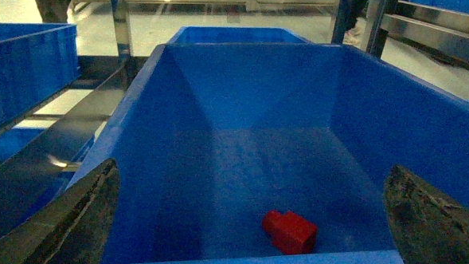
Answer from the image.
Question for the scene: gripper goes 28 cm ahead in its facing direction — is the red block still beyond it?

no

Looking at the image, does the red block sit to the right of the end effector?

yes

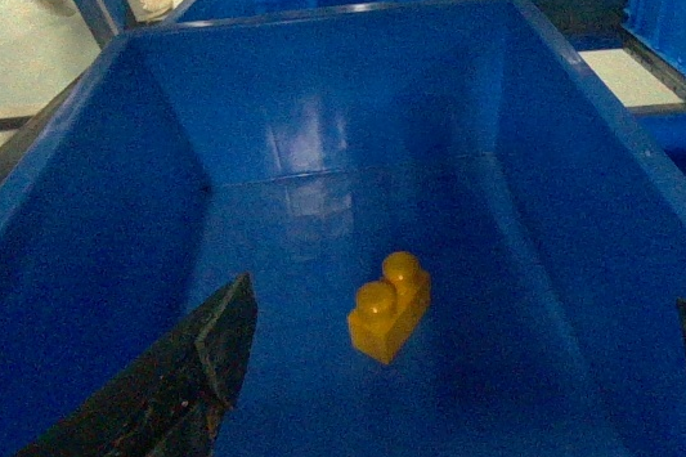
Question for the scene: gripper goes 30 cm ahead in its facing direction — is the yellow block still beyond it?

no

Looking at the image, does the yellow block sit to the right of the end effector?

no

